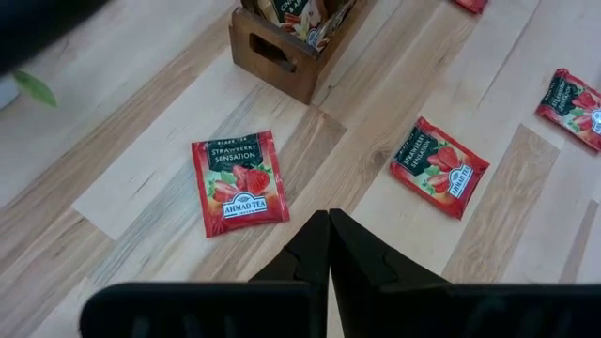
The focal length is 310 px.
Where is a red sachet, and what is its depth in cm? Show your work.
Location: (240, 189)
Opposite edges: (233, 139), (247, 225)
Span in the image = sqrt((247 - 233)^2 + (225 - 139)^2) = 87 px
Real span: about 7.0 cm
Distance from the camera = focal length * real span / span in the image = 310 * 7.0 / 87 = 24.9 cm
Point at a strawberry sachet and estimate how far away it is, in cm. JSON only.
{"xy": [570, 104], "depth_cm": 30.0}
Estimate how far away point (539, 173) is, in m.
0.28
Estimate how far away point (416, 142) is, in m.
0.27
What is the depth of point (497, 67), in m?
0.30
